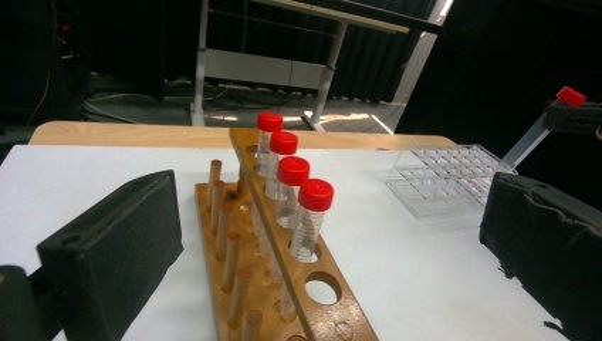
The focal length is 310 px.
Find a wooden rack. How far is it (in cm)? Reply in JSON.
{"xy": [335, 321], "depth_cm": 16.8}
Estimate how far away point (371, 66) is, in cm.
250.6
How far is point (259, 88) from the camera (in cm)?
233.3
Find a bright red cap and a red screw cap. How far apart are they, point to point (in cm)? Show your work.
Bright red cap: pixel (283, 139), depth ≈ 22.4 cm
Red screw cap: pixel (567, 95), depth ≈ 29.5 cm
Offset across the image ≈ 27.4 cm
Depth offset = 29.5 - 22.4 = 7.1 cm
Distance = √(offset across the image² + depth offset²) = √(27.4² + 7.1²) = 28.3 cm
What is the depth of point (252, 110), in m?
2.02
